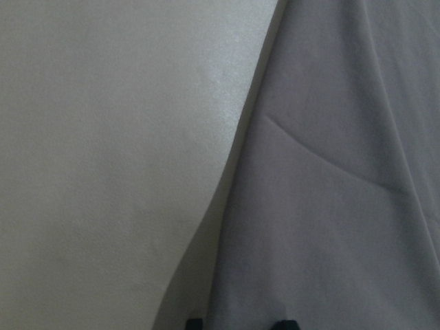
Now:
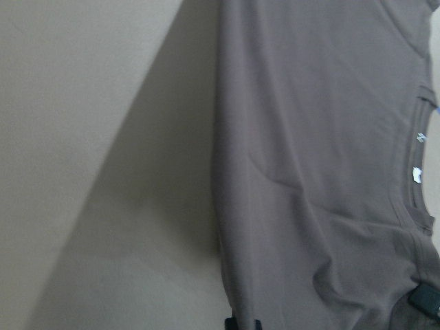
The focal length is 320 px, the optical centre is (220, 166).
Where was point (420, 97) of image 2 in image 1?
out of view
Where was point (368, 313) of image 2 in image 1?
out of view
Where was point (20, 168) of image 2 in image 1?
[90, 173]
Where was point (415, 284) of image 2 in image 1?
out of view
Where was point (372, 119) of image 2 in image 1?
out of view
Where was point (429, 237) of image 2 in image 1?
out of view
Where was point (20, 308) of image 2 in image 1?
out of view
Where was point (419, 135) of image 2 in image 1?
out of view
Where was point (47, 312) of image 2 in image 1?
out of view
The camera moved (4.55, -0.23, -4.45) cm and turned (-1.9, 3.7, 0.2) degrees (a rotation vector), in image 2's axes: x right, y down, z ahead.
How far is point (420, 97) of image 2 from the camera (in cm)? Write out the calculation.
In image 1: out of view, so can't triangulate
Depth by eye ≈ 42.1 cm
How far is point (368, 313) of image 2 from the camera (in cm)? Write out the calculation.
In image 1: out of view, so can't triangulate
Depth by eye ≈ 30.0 cm
